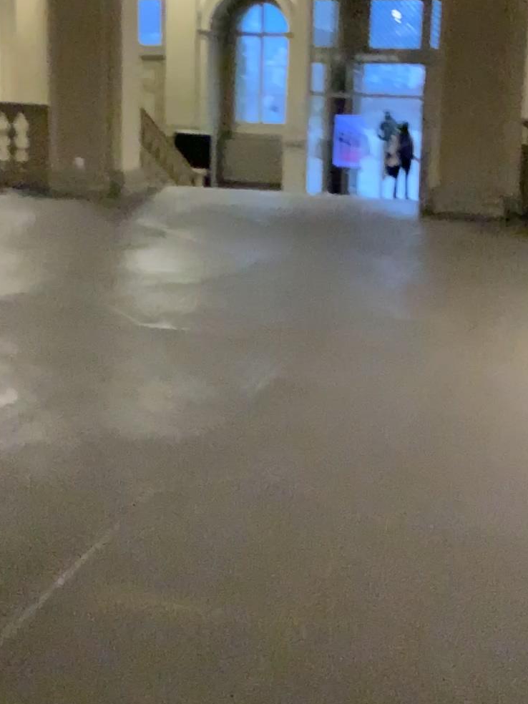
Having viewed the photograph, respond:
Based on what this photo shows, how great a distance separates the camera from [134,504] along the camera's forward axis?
406 cm

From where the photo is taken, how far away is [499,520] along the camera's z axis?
403cm

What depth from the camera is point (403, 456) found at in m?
4.60

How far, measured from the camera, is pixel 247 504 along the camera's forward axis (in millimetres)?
4096

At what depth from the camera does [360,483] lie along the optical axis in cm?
432

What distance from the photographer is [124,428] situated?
15.8 feet
